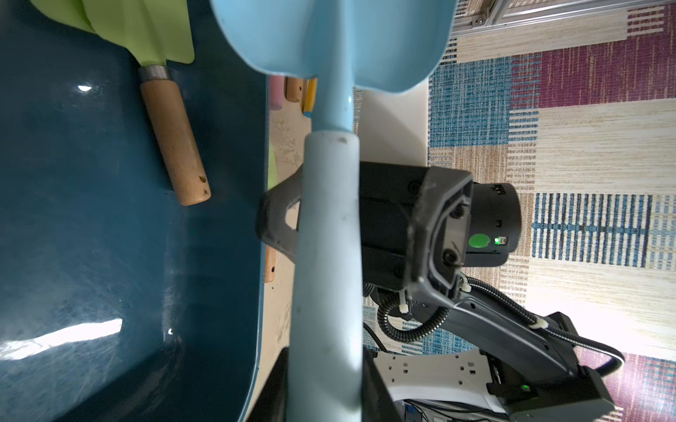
Q: Does point 207,88 or the wooden handle at 172,138 sit farther from the camera?
A: point 207,88
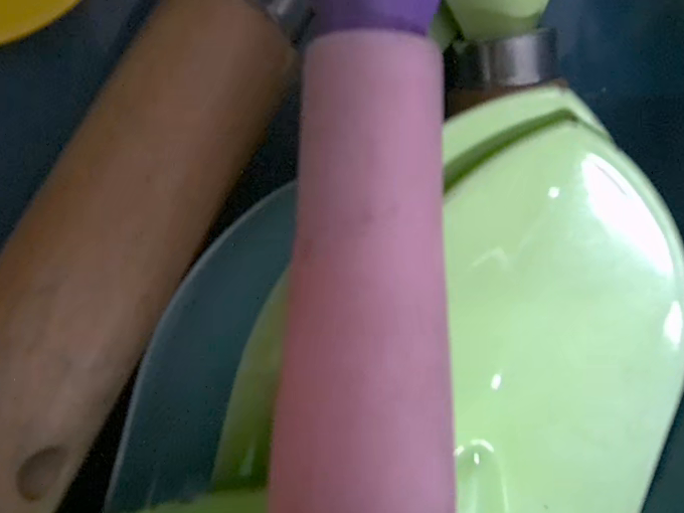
Q: Does point 544,399 or point 195,237 sit farther from the camera?
A: point 544,399
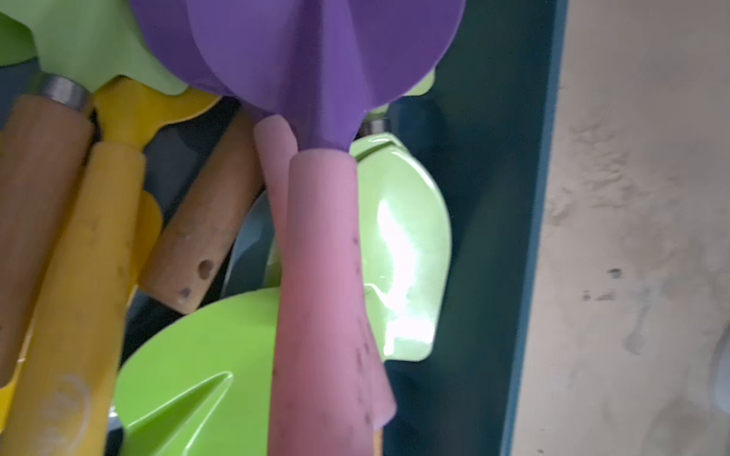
Q: Does point 486,233 or point 317,256 sit farther from the camera?
A: point 486,233
